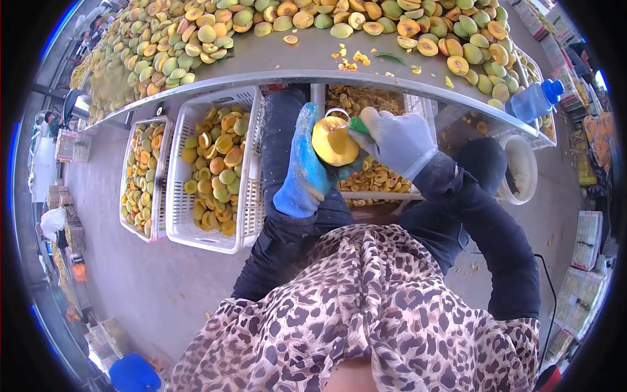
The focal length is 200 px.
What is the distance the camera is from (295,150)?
254 millimetres

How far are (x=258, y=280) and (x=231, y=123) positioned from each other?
547 millimetres

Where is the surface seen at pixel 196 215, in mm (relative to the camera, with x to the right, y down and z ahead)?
(-492, 91, 704)

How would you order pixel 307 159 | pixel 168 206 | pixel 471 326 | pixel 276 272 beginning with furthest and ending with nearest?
pixel 168 206, pixel 276 272, pixel 307 159, pixel 471 326

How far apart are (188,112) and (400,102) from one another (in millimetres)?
824

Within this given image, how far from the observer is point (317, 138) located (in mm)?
263

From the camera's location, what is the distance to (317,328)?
0.150 metres

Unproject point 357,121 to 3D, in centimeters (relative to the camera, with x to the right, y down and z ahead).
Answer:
(5.3, -9.8, 25.6)

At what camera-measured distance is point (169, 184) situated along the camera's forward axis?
57.4cm

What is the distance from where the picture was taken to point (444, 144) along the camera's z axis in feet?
2.366

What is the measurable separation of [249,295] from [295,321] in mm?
149

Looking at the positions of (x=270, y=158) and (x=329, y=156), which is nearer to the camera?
(x=329, y=156)

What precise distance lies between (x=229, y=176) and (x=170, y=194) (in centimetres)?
25.5

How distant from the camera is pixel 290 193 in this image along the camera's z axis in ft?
0.868

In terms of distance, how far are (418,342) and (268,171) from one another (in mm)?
378

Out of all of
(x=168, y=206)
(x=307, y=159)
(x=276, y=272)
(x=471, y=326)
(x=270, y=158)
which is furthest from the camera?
(x=168, y=206)

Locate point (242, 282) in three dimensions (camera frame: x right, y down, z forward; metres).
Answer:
(-0.120, 0.142, 0.282)

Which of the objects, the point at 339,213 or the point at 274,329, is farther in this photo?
the point at 339,213

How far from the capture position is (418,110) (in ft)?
1.715

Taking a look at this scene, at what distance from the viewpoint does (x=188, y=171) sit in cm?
64.8

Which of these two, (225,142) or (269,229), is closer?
(269,229)

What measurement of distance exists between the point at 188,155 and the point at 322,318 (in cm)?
72.5

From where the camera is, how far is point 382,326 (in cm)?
14.2
